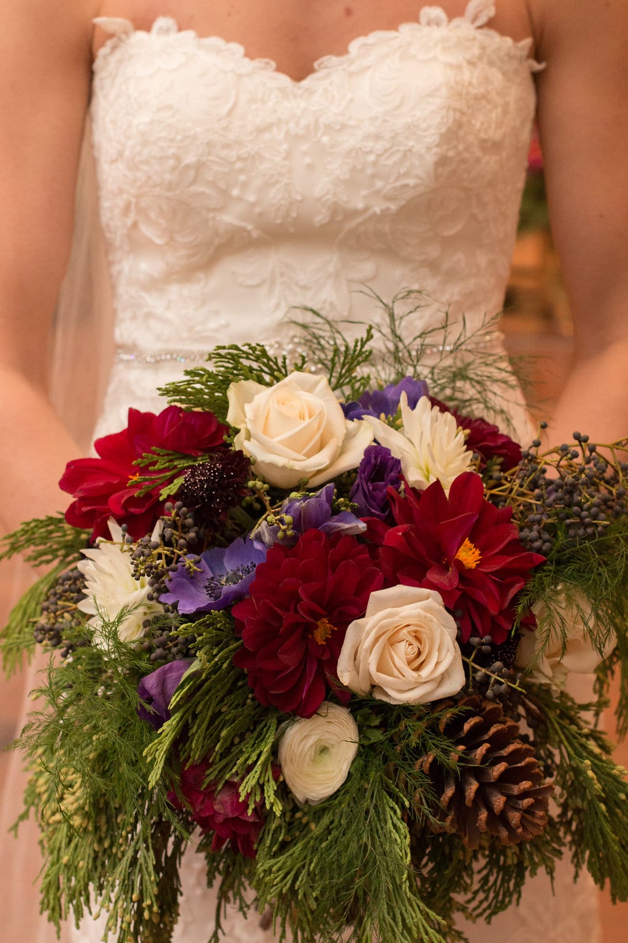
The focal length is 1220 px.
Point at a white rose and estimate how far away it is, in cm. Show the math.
Position in the image: (295, 429)
Edges: (229, 403), (360, 457)
Span in the image = sqrt((360 - 229)^2 + (457 - 403)^2) = 142 px
Physical span: about 7.1 cm
Distance from the camera = focal length * physical span / span in the image = 1220 * 7.1 / 142 = 61.0 cm
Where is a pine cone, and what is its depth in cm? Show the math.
Position in the image: (489, 778)
Edges: (464, 698), (509, 844)
Span in the image = sqrt((509 - 464)^2 + (844 - 698)^2) = 153 px
Physical span: about 7.1 cm
Distance from the camera = focal length * physical span / span in the image = 1220 * 7.1 / 153 = 56.6 cm
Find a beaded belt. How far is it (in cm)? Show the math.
Position in the image: (281, 351)
Edges: (114, 357), (501, 342)
Span in the image = sqrt((501 - 114)^2 + (357 - 342)^2) = 387 px
Physical span: about 28.5 cm
Distance from the camera = focal length * physical span / span in the image = 1220 * 28.5 / 387 = 89.8 cm
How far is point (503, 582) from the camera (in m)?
0.584
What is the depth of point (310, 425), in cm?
59.4
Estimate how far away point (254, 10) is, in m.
0.863
